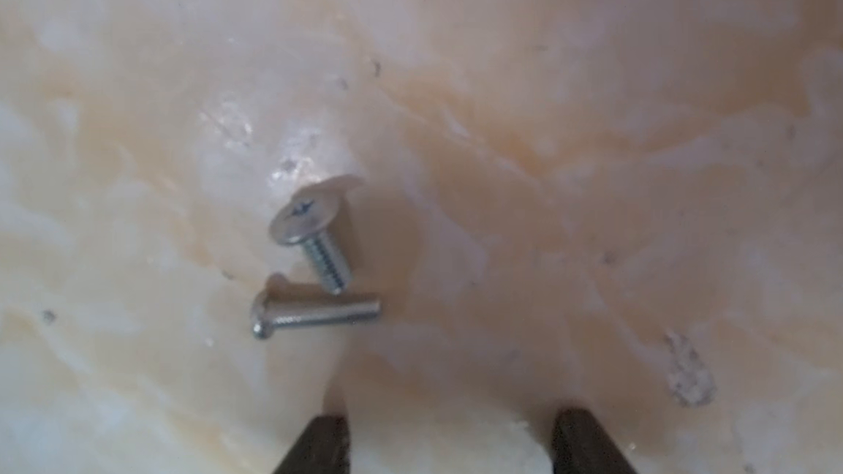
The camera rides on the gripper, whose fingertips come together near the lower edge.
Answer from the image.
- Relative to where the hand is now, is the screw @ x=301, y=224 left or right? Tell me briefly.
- left
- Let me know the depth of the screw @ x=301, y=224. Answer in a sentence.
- The screw @ x=301, y=224 sits about 3.3 inches away.
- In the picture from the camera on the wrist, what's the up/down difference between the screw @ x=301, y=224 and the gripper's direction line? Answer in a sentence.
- You need 1.7 inches up.
